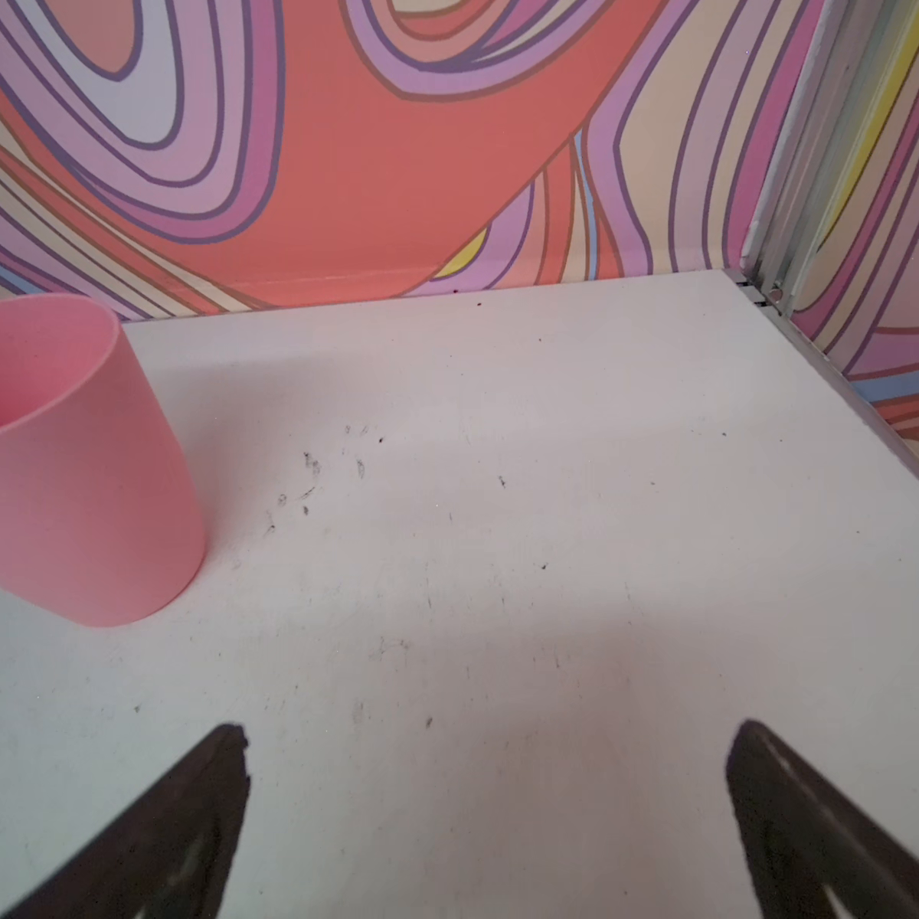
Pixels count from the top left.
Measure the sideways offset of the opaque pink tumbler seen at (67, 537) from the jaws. 13.2 centimetres to the left
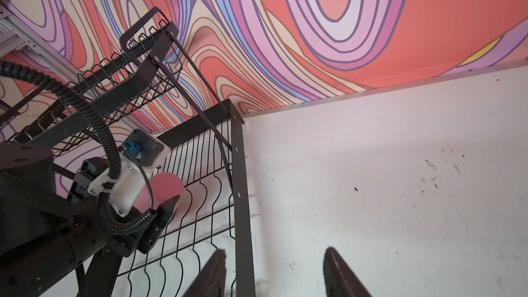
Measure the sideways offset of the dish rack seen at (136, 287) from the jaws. 22.5 centimetres to the left
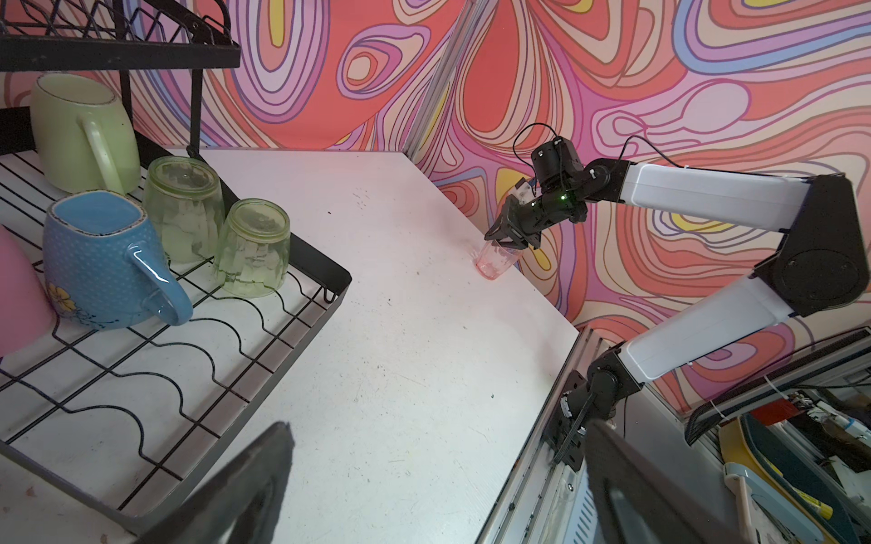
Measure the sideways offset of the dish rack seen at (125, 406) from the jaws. 27.1 centimetres to the left
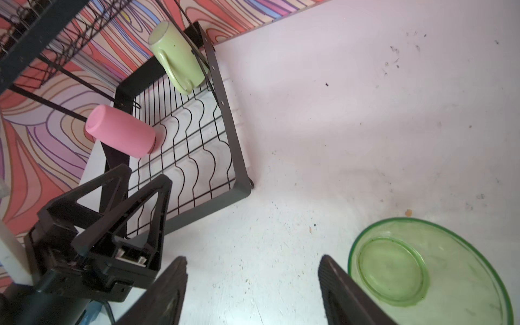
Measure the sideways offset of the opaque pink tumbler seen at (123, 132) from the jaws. 24.5 centimetres to the left
